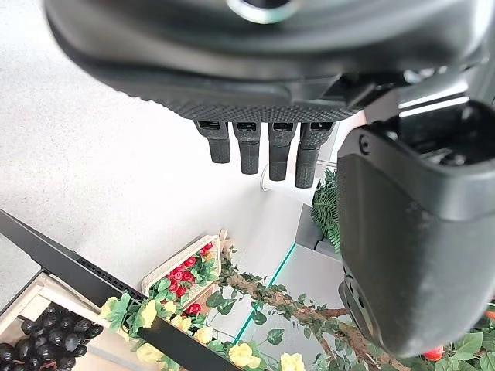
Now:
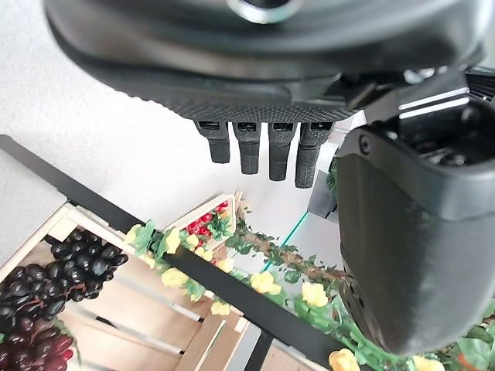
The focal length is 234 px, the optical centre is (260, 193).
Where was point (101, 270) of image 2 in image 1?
[74, 346]
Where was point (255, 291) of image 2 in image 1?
[234, 365]
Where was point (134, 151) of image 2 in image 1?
[115, 200]
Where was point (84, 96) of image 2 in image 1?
[66, 153]
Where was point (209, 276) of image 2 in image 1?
[187, 350]
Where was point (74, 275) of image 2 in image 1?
[45, 353]
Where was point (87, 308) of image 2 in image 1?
out of view
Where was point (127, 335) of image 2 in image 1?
out of view
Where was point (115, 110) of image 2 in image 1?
[97, 163]
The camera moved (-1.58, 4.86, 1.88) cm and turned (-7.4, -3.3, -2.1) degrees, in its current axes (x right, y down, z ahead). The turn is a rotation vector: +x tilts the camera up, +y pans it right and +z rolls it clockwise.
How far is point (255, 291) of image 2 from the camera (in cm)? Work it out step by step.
Match in image 1: (234, 365)
Lens distortion: small
Corrected for the turn = (234, 365) rotated by (7.4, 3.3, 2.1) degrees = (244, 321)
Disparity in y = 321 - 291 = 30 px
Pixels from centre = 321 - 193 = 128 px
Depth = (focal length · move down - pixels from centre · move ahead) / disparity = (234 · 4.86 - 128 · 1.88) / 30 = (1137.24 - 240.64) / 30 = 896.6 / 30 = 29.9 cm
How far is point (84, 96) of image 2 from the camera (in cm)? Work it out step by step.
Match in image 1: (66, 153)
Lens distortion: small
Corrected for the turn = (66, 153) rotated by (7.4, 3.3, 2.1) degrees = (84, 117)
Disparity in y = 117 - 96 = 21 px
Pixels from centre = 117 - 193 = -76 px
Depth = (focal length · move down - pixels from centre · move ahead) / disparity = (234 · 4.86 - (-76) · 1.88) / 21 = (1137.24 - (-142.88)) / 21 = 1280.12 / 21 = 61.0 cm
